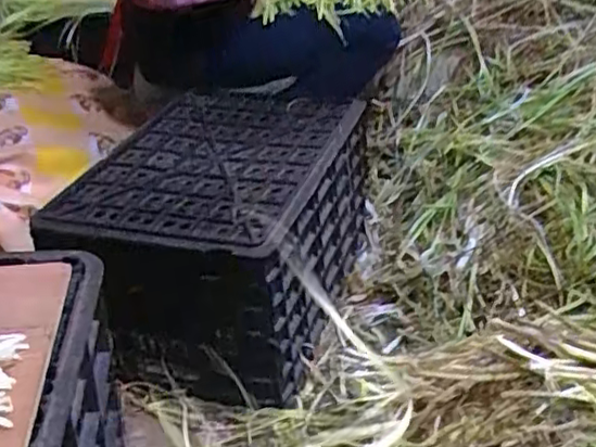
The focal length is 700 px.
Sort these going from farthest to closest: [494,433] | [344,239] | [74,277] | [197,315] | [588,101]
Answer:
1. [588,101]
2. [344,239]
3. [197,315]
4. [74,277]
5. [494,433]

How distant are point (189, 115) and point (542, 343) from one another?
67.9cm

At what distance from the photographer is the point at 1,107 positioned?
1.217m

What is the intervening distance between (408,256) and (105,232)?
1.576 feet

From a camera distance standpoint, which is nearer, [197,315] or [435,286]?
[197,315]

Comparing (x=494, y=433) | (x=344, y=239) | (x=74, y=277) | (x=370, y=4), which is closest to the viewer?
(x=494, y=433)

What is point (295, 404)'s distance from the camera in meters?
0.956

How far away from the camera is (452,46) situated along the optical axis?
1472mm

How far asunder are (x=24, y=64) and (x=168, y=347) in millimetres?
677

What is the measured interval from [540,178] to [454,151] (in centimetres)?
22.7

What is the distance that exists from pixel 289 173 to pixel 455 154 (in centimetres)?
40.2

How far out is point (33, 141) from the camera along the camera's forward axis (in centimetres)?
123.1

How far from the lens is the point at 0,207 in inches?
42.39

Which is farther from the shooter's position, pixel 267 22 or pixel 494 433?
pixel 267 22

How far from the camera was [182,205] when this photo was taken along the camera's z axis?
0.934m

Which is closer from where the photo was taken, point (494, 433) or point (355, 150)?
point (494, 433)

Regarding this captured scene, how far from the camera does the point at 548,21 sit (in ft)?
4.676

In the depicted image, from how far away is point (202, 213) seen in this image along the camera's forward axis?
917 millimetres

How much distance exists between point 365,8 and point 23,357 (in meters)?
1.001

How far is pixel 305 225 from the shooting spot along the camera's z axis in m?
0.937

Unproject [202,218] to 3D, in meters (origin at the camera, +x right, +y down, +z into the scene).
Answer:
(-0.123, -0.006, 0.904)

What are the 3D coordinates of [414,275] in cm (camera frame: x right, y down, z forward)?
(18.4, 8.1, 109.6)

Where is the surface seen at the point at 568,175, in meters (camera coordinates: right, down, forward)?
(0.406, -0.073, 1.036)
